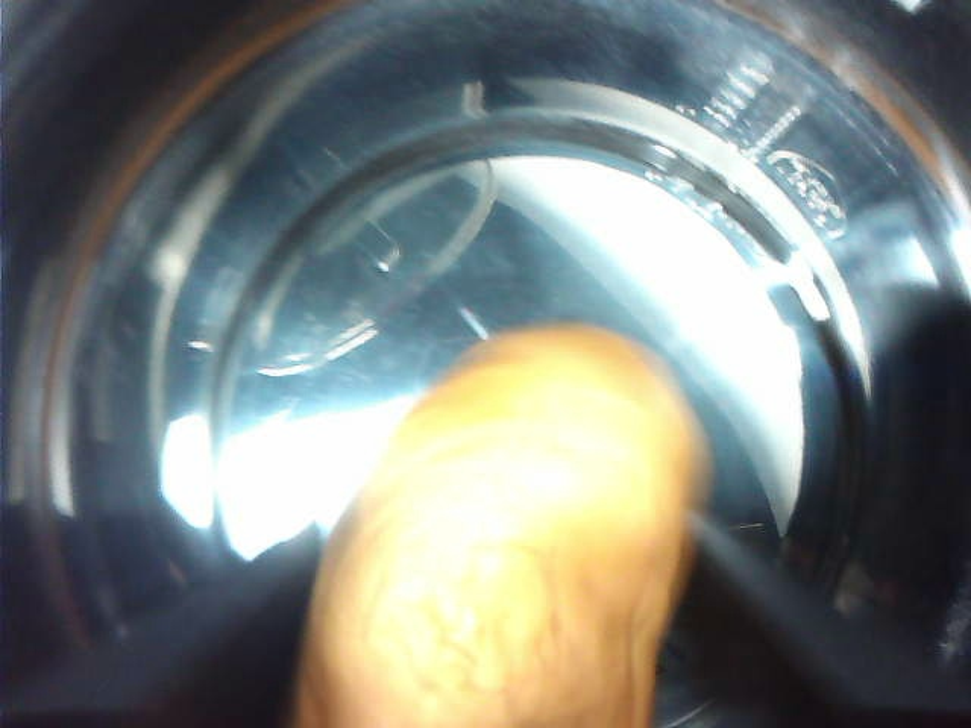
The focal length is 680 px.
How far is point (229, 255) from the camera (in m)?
0.14
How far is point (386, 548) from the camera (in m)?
0.08
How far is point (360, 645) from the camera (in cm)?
7.9
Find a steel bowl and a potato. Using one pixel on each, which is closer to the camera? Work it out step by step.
Steel bowl: at (637, 228), depth ≈ 14.8 cm
Potato: at (501, 531), depth ≈ 7.9 cm
Comparison: 7.9 < 14.8
Closer: potato
